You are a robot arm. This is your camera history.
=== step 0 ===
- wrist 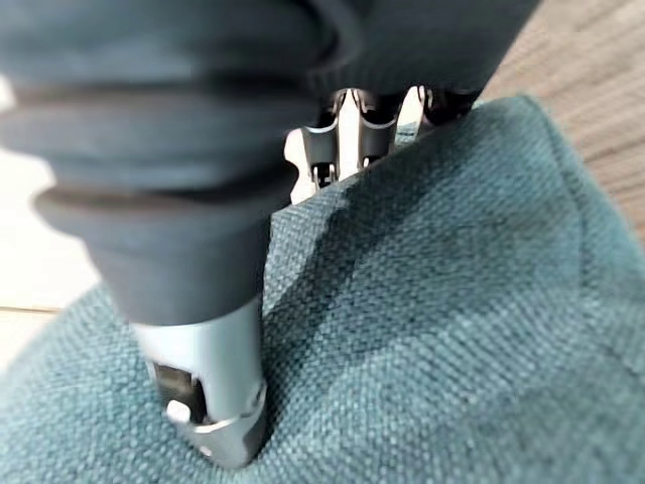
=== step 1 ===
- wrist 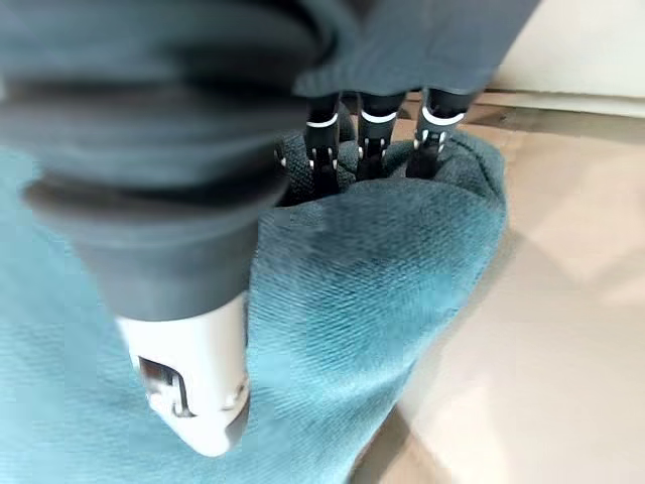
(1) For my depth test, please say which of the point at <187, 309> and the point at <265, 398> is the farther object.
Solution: point at <265, 398>
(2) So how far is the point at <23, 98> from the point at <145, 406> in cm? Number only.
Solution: 11.8
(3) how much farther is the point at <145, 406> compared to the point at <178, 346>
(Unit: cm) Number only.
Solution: 5.9
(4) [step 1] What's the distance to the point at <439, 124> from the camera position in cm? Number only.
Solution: 11.6
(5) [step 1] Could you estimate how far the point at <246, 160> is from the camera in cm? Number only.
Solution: 5.3
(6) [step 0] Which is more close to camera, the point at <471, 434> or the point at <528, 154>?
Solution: point at <471, 434>
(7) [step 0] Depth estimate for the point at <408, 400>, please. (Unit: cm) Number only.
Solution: 7.4
